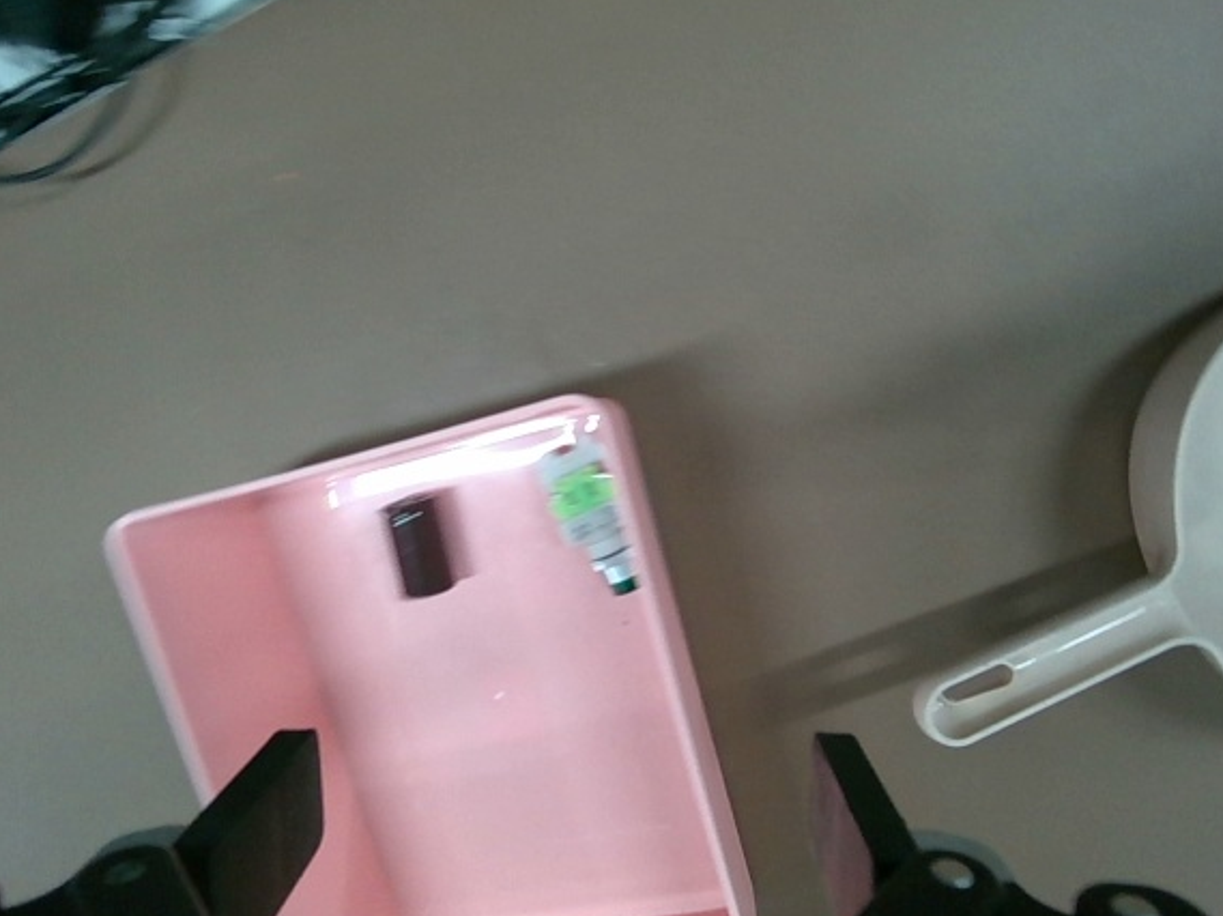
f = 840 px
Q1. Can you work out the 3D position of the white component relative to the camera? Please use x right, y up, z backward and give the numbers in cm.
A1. (-1.5, -2.3, -41.9)

